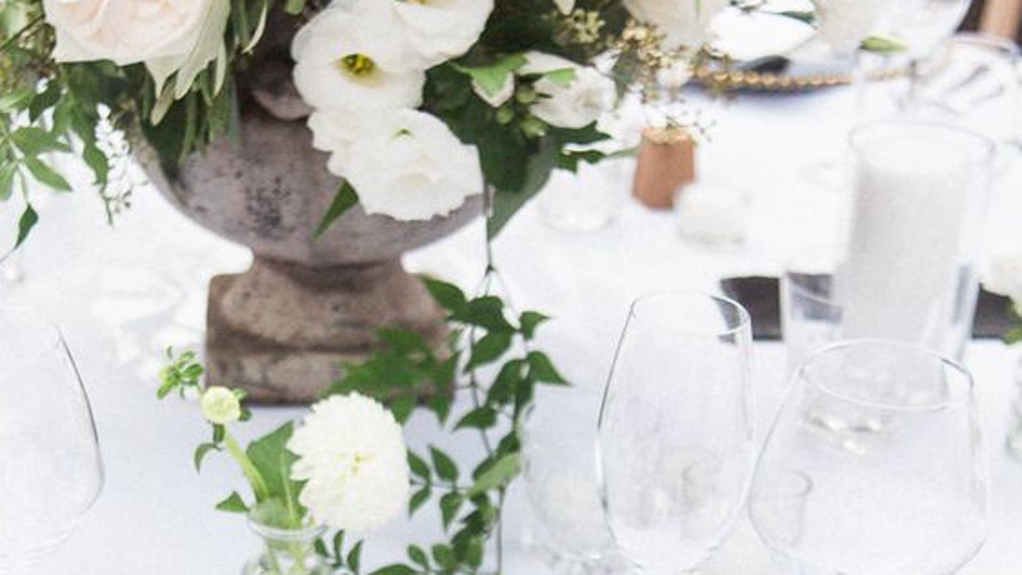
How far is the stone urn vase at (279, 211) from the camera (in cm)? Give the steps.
Edge pixels: (202, 343), (481, 200)
True size: about 19.6 cm
Apparent size = sqrt((481 - 202)^2 + (343 - 200)^2) = 314 px
Focal length: about 1710 px
Distance from the camera = focal length * true size / apparent size = 1710 * 19.6 / 314 = 106.7 cm
